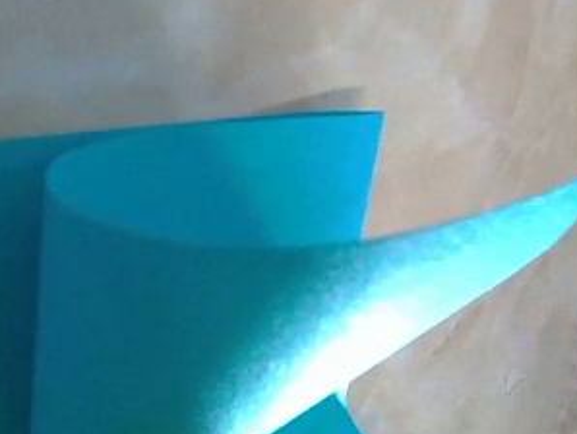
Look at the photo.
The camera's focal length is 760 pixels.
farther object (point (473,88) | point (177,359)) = point (473,88)
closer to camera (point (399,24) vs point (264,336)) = point (264,336)
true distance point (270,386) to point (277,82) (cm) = 3.2
